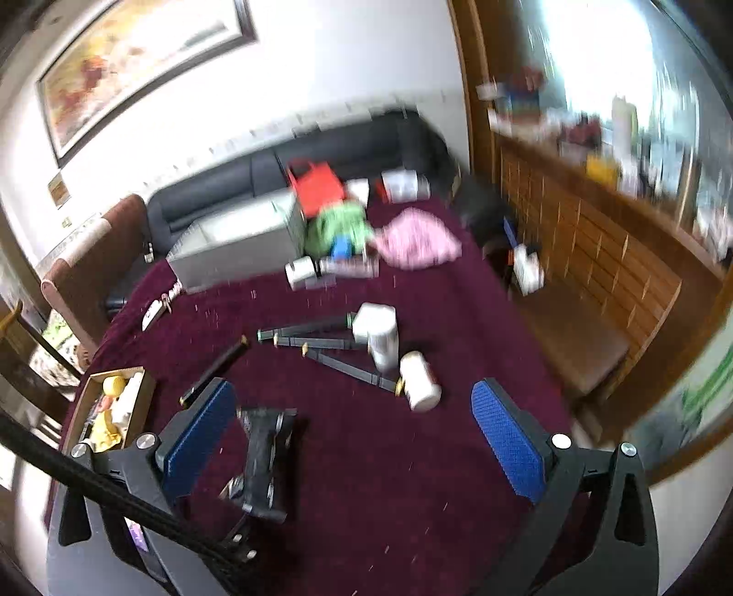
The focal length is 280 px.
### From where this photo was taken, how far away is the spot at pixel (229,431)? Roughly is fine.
Estimated at 31cm.

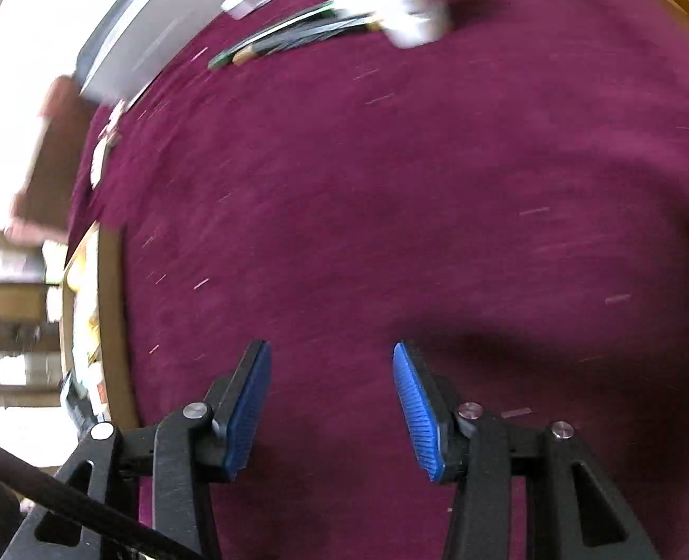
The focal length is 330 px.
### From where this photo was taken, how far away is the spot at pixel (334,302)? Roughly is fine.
Estimated at 18cm.

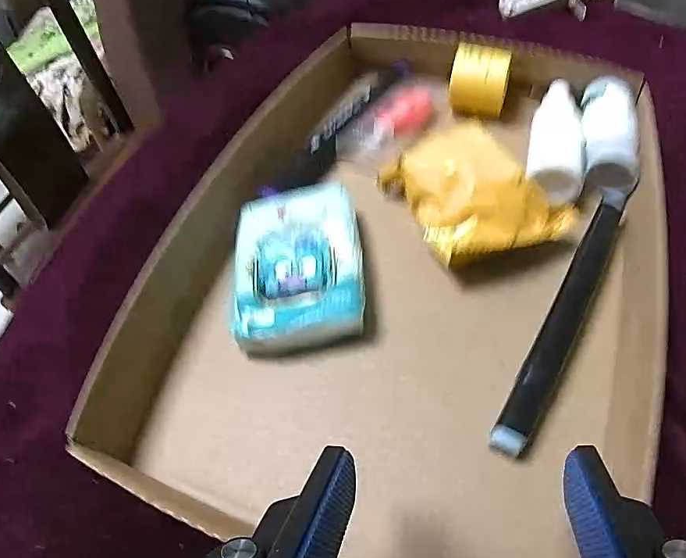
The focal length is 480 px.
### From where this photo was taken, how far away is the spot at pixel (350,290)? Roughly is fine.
Estimated at 20cm.

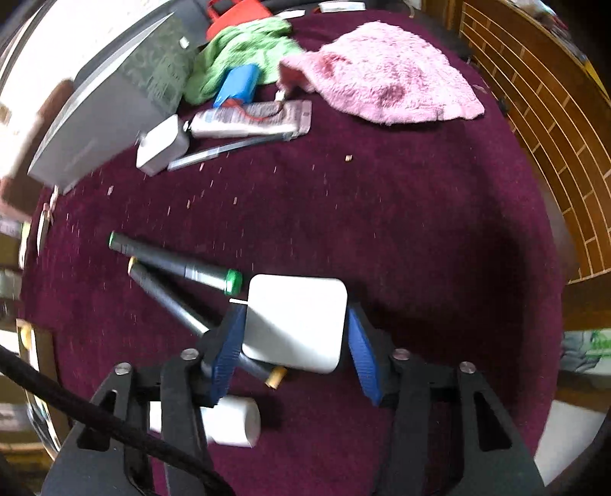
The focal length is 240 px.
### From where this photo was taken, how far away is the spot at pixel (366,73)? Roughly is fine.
Estimated at 14cm.

